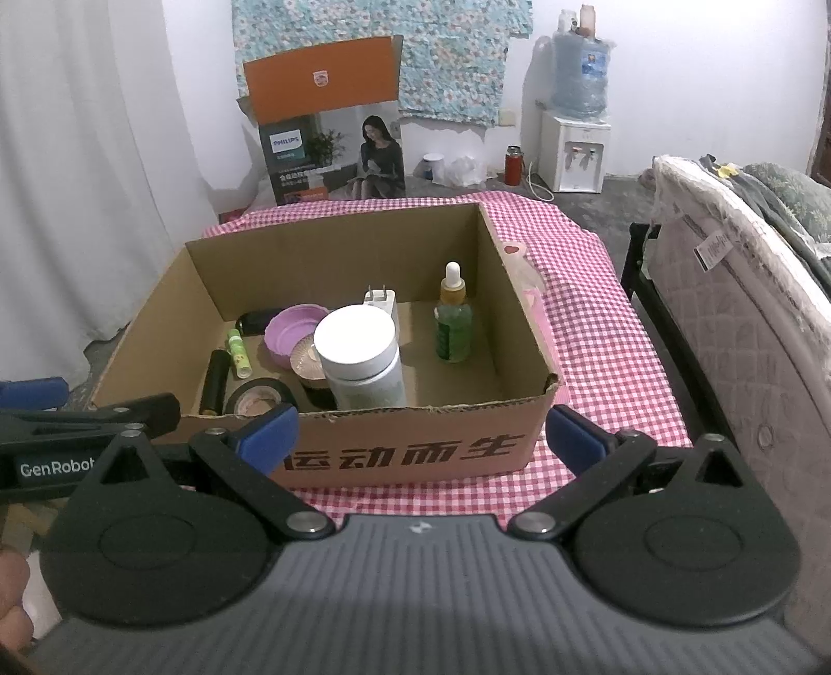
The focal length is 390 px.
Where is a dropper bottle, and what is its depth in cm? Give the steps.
Location: (454, 315)
Opposite edges: (434, 312), (471, 312)
Span in pixels = 471 - 434 = 37 px
Physical span: about 3.2 cm
Depth = focal length * physical span / span in pixels = 390 * 3.2 / 37 = 33.7 cm
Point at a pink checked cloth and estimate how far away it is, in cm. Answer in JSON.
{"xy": [613, 371], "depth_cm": 34.1}
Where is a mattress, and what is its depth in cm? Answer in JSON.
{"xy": [751, 317], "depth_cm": 42.6}
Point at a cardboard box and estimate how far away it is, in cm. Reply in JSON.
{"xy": [312, 99], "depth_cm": 100.5}
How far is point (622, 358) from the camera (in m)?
0.351
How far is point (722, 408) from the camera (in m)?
0.504
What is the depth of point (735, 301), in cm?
46.8
